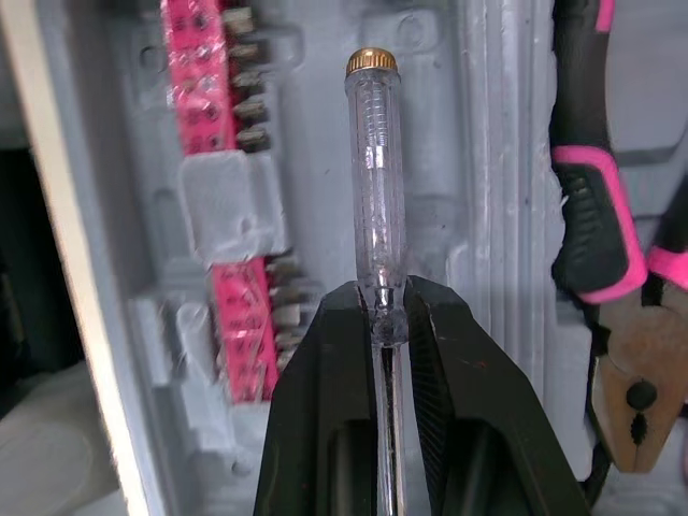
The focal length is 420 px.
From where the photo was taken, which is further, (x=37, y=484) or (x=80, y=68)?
(x=37, y=484)

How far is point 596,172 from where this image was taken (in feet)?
0.362

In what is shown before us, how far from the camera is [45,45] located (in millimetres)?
118

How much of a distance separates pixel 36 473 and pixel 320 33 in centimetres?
30.7

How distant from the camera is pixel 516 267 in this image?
116mm

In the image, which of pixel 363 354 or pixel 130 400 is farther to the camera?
pixel 130 400

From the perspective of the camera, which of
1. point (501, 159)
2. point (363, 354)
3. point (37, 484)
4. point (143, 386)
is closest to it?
point (363, 354)

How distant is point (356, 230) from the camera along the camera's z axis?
103 mm

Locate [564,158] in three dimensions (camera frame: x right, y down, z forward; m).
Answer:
(0.059, -0.027, 0.112)

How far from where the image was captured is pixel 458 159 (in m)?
0.114

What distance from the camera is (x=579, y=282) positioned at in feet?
0.379

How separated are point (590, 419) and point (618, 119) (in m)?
0.088

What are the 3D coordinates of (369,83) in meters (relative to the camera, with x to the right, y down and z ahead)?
(0.006, -0.041, 0.098)

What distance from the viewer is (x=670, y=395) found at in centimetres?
12.2

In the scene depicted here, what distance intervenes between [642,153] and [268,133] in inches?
4.05

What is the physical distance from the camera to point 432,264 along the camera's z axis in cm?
12.3

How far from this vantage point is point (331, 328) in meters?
0.078

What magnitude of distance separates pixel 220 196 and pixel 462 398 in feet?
0.290

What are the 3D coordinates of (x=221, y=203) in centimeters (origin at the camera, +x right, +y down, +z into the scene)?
(-3.6, -1.6, 12.1)

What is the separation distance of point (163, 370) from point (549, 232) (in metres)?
0.129

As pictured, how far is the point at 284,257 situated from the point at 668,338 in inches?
4.47

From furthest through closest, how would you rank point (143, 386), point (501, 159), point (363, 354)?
point (143, 386) > point (501, 159) > point (363, 354)
